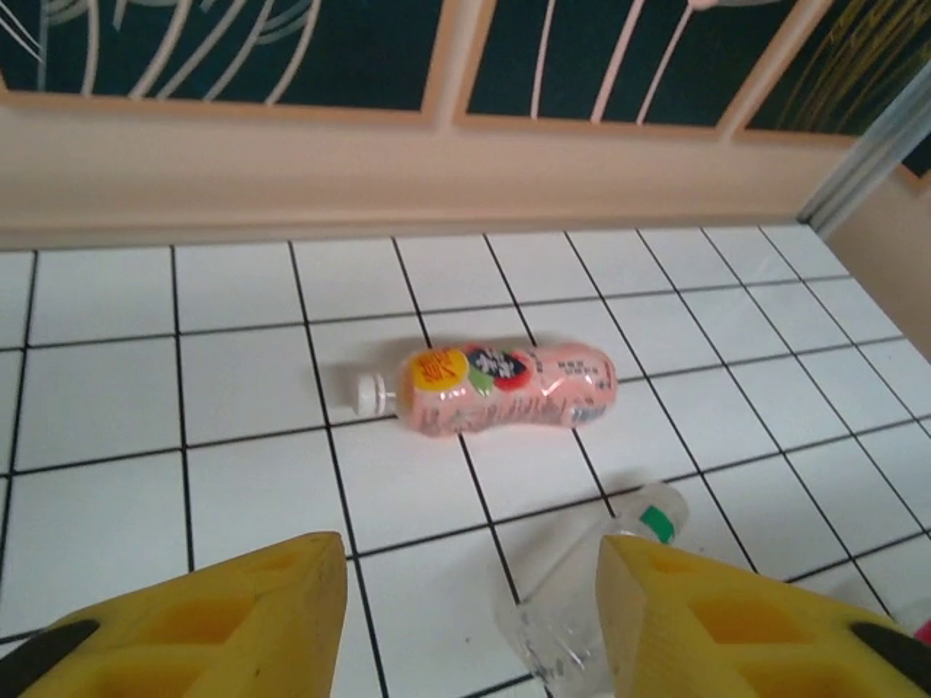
[request] is the pink-labelled bottle left or right of the green tag in this picture?
[reply] left
[request] Is the pink-labelled bottle skinnier than 30 mm? Return a boolean.
[reply] false
[request] The pink-labelled bottle stays where it is. Does the green tag need to move up or down in the image to get there?
[reply] up
